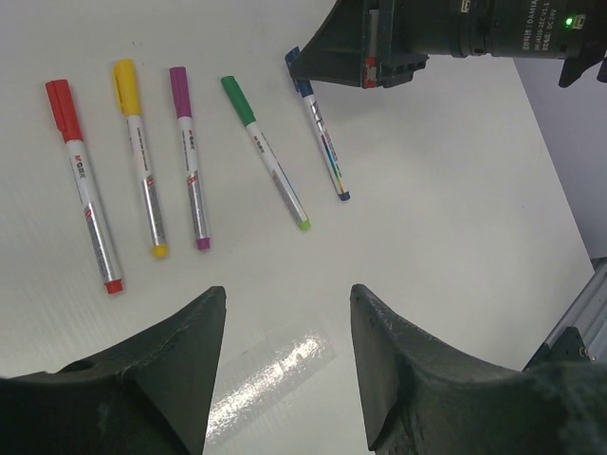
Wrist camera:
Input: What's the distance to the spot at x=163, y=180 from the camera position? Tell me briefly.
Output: 10.5 inches from the camera.
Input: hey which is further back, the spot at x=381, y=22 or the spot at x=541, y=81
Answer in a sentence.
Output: It's the spot at x=541, y=81.
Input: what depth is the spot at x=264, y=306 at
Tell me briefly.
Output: Maybe 11.4 inches.
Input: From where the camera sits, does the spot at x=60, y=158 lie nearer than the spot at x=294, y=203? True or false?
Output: True
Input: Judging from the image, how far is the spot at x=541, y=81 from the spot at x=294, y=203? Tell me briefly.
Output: Best guess: 20.8 inches.
